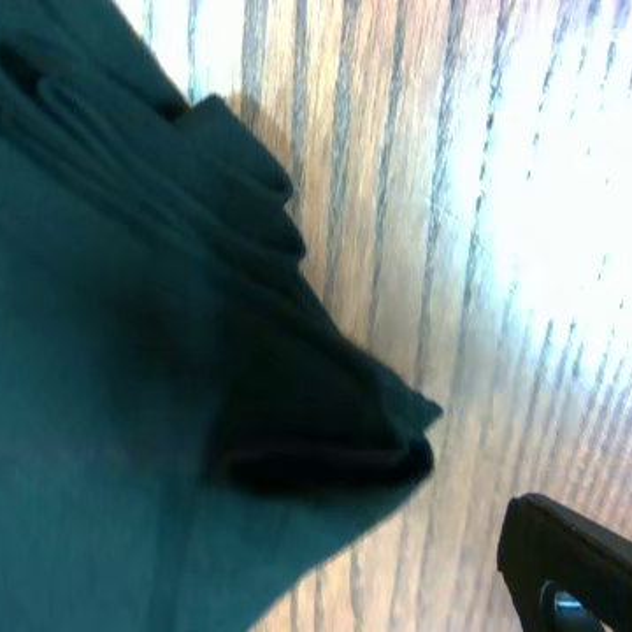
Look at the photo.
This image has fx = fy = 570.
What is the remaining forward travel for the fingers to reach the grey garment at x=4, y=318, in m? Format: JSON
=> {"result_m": 0.05}
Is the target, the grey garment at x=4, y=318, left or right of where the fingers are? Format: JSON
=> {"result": "left"}
